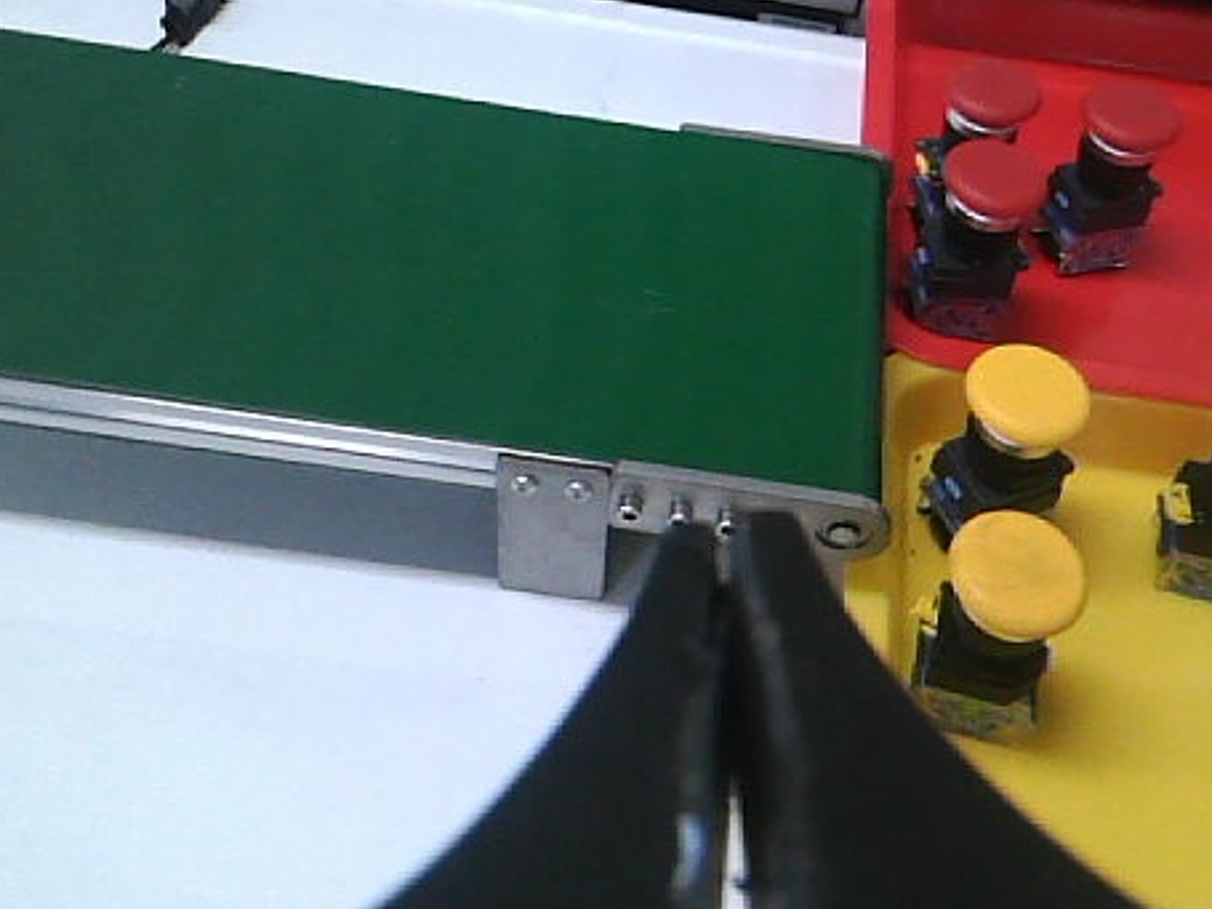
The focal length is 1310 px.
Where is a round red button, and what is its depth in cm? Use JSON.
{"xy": [992, 179], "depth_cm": 46.0}
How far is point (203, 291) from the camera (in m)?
0.400
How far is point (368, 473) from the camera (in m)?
0.383
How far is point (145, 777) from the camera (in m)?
0.368
